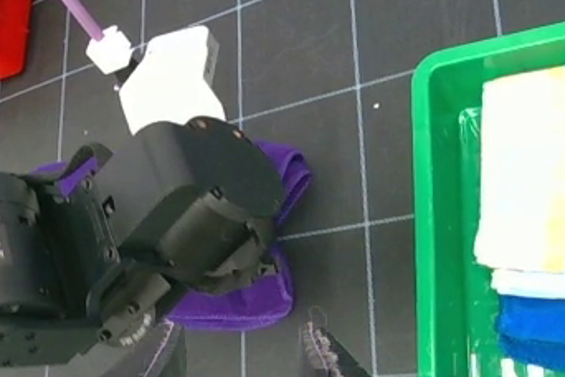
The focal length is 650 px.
What's the lateral misalignment of the purple towel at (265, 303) relative to the jaws? Tell me briefly.
Answer:
Around 0.013m to the right.
Determine the axial distance between the fingertips and the purple towel. Tell me briefly.
Answer:
About 0.198m along the axis.
